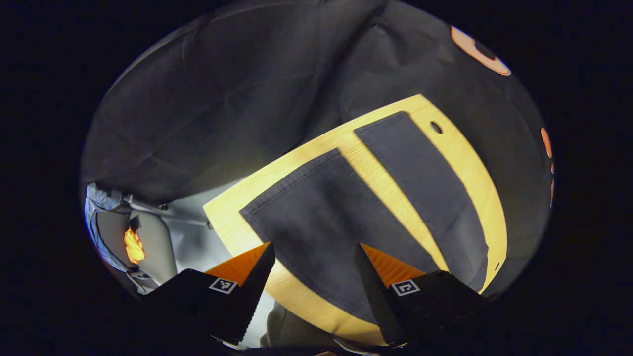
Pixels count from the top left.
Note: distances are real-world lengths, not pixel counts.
The direct distance between the spot at pixel x=218, y=130 and the spot at pixel x=316, y=78 works out to 18.3 inches.
From the spot at pixel x=324, y=173 to the spot at pixel x=215, y=121 it is 19.3 inches.
The estimated depth of the spot at pixel x=375, y=124 from the camera is 13.1 inches.
The camera depth at the spot at pixel x=316, y=78 is 20.7 inches.
Compared with the spot at pixel x=324, y=173, the spot at pixel x=225, y=139 is farther from the lens by 12.2 inches.
A string stretched from the spot at pixel x=375, y=124 to the spot at pixel x=225, y=139 would measure 23.5 inches.
The camera depth at the spot at pixel x=215, y=121 is 18.3 inches.
The camera depth at the spot at pixel x=218, y=130 is 20.3 inches.
